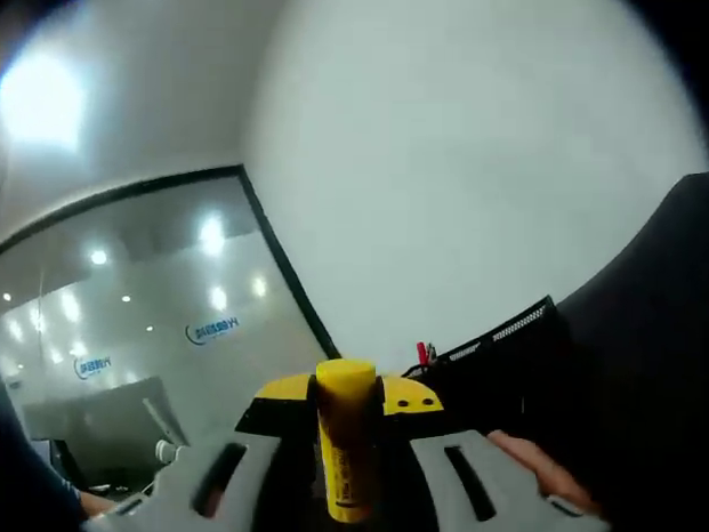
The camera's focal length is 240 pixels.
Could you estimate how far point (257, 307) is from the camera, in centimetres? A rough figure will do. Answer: Roughly 102 cm.
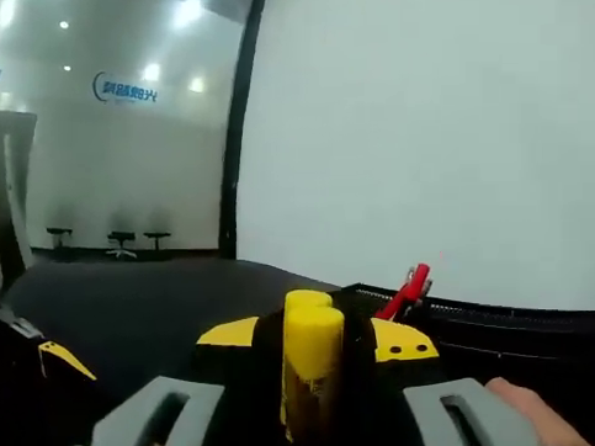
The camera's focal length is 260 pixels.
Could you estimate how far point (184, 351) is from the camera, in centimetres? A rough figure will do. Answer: Roughly 26 cm.
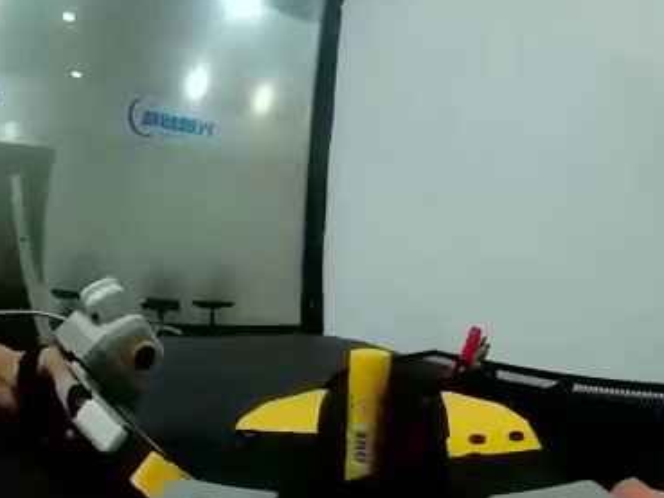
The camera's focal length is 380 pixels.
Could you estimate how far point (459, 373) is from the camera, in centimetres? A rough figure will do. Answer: Roughly 25 cm.
